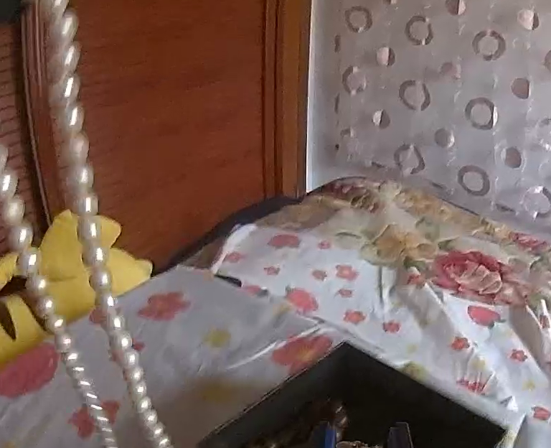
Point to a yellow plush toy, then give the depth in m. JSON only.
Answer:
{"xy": [5, 317], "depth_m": 0.592}

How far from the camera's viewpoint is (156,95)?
0.992 metres

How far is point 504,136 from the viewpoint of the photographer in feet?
5.722

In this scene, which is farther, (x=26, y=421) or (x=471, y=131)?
(x=471, y=131)

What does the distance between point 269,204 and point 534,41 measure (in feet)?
4.268

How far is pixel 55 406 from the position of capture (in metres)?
0.322

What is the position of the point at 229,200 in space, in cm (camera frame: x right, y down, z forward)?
(-13.4, -7.0, 128.1)

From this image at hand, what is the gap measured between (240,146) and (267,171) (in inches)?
5.83

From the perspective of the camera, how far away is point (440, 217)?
1255mm

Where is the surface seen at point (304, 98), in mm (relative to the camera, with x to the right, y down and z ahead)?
(130, -667, 2284)

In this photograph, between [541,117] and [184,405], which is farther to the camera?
[541,117]

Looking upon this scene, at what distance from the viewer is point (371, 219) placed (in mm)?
1202

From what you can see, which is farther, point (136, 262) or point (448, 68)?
point (448, 68)

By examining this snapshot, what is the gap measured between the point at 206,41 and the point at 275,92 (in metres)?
0.309

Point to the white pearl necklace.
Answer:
(88,230)

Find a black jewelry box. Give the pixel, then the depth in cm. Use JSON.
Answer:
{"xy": [356, 380], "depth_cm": 28.1}

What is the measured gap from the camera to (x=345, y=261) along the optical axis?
1.023 meters

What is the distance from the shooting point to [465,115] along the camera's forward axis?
182.8 centimetres

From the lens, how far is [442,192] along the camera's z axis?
2.022m

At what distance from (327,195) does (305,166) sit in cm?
108.2

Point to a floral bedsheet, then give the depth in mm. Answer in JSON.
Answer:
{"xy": [508, 304], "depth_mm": 864}

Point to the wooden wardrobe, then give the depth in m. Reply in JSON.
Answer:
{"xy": [148, 59], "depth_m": 0.943}
